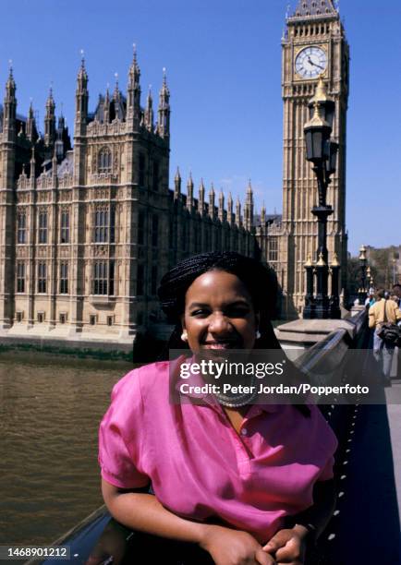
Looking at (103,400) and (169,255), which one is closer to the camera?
(103,400)

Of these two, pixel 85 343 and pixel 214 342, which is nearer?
pixel 214 342

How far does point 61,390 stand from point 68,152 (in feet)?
70.9

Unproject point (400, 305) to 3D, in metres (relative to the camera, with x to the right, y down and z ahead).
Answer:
(4.38, 0.50, 13.04)

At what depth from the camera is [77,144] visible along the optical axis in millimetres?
38844

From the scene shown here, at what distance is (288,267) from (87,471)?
50.7m

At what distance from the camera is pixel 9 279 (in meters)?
41.9

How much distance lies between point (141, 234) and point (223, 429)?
37256 mm

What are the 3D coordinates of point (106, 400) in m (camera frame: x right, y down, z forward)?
(-4.10, 5.16, 26.06)

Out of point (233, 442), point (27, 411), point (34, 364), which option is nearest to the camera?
point (233, 442)

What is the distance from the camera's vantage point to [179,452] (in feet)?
6.42

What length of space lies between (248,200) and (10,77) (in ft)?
106

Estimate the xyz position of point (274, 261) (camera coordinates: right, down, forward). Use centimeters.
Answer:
(828, -232, 6631)

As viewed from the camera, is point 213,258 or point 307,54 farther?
point 307,54

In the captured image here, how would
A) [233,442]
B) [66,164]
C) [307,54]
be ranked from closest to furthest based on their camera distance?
[233,442] → [66,164] → [307,54]

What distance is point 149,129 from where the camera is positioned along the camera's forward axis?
131 ft

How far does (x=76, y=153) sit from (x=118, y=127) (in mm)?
3296

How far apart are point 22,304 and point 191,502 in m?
41.6

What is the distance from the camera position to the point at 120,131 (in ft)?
125

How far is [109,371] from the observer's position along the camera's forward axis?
33531mm

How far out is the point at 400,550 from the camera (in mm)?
3232

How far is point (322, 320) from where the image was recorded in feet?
35.2

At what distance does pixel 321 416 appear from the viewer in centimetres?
225
